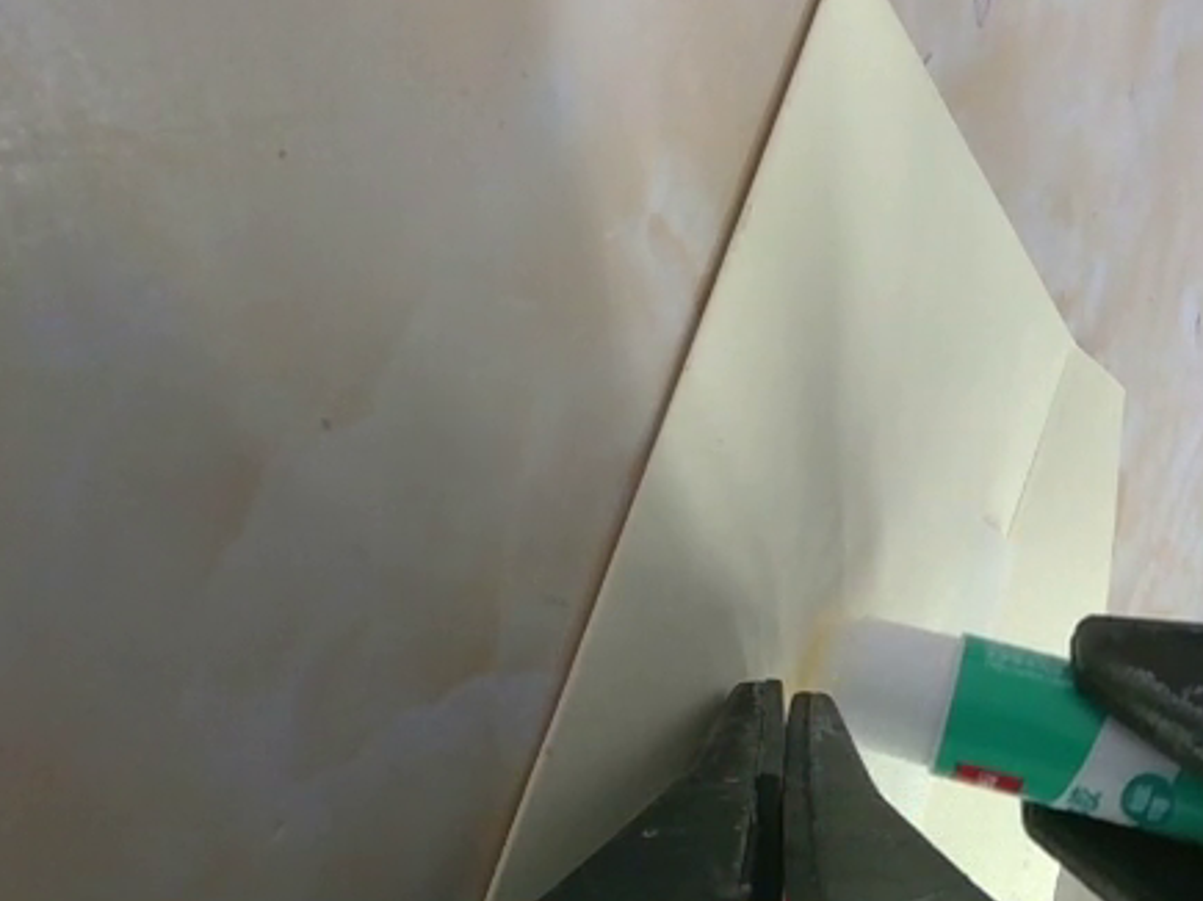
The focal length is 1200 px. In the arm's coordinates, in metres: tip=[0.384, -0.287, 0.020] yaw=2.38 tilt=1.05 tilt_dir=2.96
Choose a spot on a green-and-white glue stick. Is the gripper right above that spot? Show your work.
Green-and-white glue stick: at (958, 703)
Spot straight below the gripper: (777, 721)
Gap right in the picture ≈ 0.015 m
Gap up in the picture ≈ 0.002 m
Picture right, in the arm's axes = (cos(yaw), sin(yaw)) = (cos(2.38), sin(2.38)) = (-0.724, 0.690)
Picture up, in the arm's axes = (-sin(yaw), cos(yaw)) = (-0.690, -0.724)
Move = gap right × picture right + gap up × picture up = 0.015 × (-0.724, 0.690) + 0.002 × (-0.690, -0.724) = (-0.012, 0.009) m
New position = tip + move = (0.384, -0.287) + (-0.012, 0.009) = (0.372, -0.278) m
Length of the move = √((-0.012)² + 0.009²) = 0.015 m
Lined up (within 0.02 m)? 0.015 < 0.02, so yes
